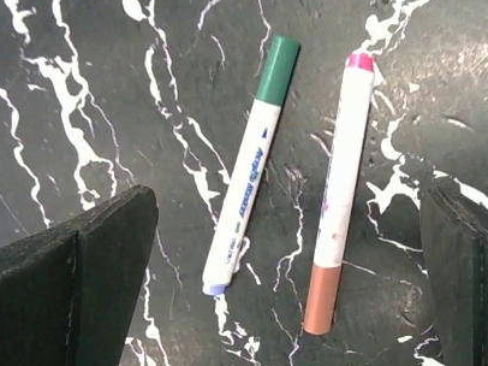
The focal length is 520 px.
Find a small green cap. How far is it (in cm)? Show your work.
Pixel: (284, 47)
Edges: (268, 102), (287, 37)
Size in pixels = √((287 − 268)² + (102 − 37)²) = 68 px
Actual size ≈ 3.0 cm
Distance from the camera = focal length × actual size ÷ size in pixels = 520 × 3.0 ÷ 68 = 22.9 cm
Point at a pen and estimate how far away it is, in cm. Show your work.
Pixel: (238, 200)
Edges: (212, 296), (285, 37)
Size in pixels = √((285 − 212)² + (296 − 37)²) = 269 px
Actual size ≈ 12.2 cm
Distance from the camera = focal length × actual size ÷ size in pixels = 520 × 12.2 ÷ 269 = 23.6 cm
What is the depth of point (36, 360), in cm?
6.3
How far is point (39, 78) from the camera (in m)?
0.275
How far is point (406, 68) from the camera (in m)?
0.225
